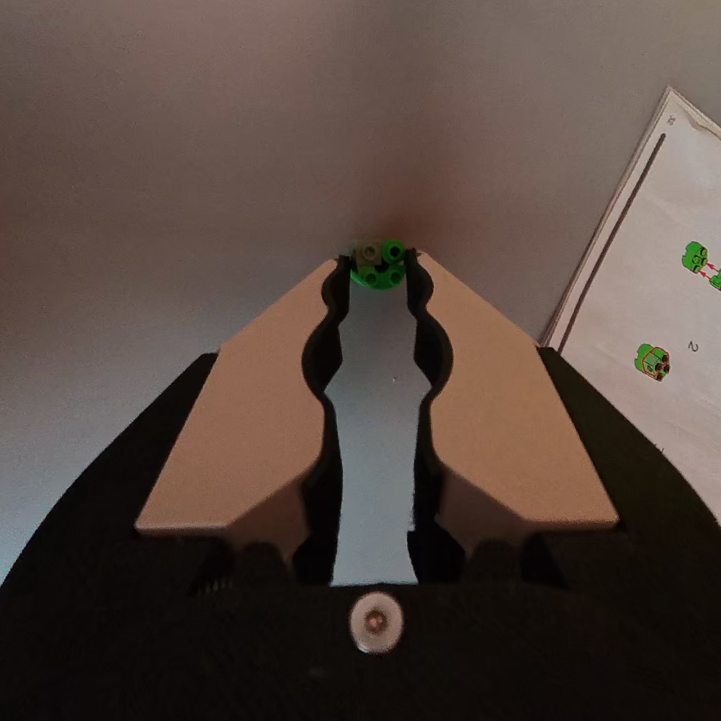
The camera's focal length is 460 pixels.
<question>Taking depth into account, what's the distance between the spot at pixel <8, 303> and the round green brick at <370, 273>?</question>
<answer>Estimated: 4.2 in.</answer>
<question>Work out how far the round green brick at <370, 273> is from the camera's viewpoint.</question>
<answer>It's 5.5 in away.</answer>
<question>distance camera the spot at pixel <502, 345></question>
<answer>The spot at pixel <502, 345> sits about 3.8 in away.</answer>
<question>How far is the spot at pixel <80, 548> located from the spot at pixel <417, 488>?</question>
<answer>My estimate is 5.0 in.</answer>
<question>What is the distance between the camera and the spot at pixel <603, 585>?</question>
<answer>Looks like 2.3 in.</answer>
